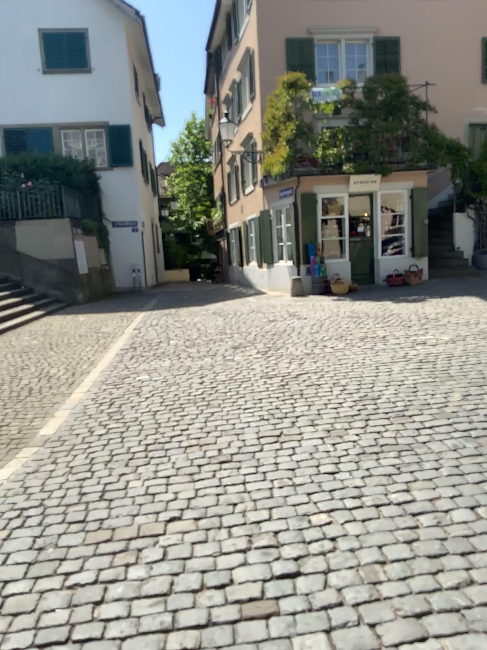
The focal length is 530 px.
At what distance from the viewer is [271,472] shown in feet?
11.7

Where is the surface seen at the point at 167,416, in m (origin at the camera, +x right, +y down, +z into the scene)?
(-0.70, 0.84, 4.82)

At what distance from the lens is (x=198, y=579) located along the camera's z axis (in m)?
2.49

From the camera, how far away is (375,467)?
350cm

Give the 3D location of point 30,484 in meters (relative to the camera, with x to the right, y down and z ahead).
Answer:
(-1.49, 1.13, 3.70)

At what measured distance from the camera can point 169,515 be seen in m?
3.09

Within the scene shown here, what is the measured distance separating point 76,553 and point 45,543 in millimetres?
257

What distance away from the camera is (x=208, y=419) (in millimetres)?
4691

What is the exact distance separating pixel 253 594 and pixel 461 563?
0.95 meters

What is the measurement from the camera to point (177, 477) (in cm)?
359

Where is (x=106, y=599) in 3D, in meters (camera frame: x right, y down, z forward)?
(-0.62, 1.24, 2.40)

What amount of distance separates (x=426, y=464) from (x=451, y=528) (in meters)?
0.78

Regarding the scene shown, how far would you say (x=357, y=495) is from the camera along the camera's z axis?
315cm

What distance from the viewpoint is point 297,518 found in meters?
2.95

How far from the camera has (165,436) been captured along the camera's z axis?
14.3 feet

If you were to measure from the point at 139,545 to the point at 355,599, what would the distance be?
1.16 metres
